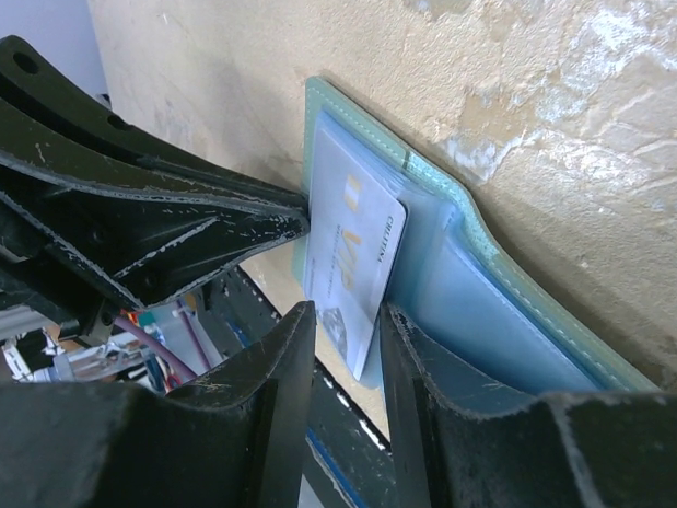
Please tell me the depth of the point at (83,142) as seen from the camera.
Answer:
155 millimetres
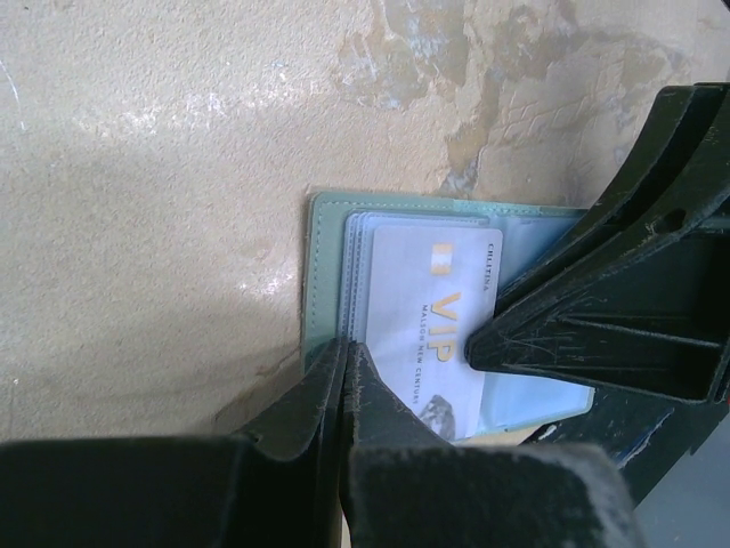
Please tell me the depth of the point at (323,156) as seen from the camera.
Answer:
140 millimetres
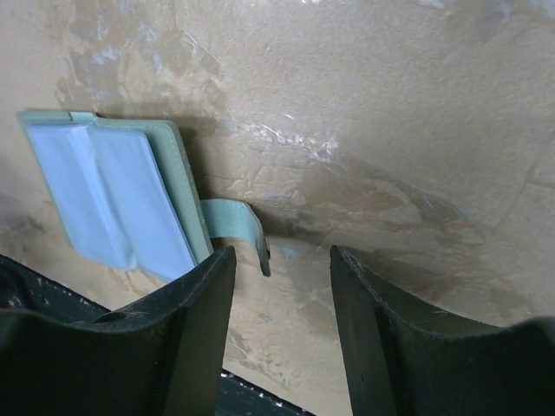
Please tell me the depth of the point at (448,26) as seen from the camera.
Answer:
96 millimetres
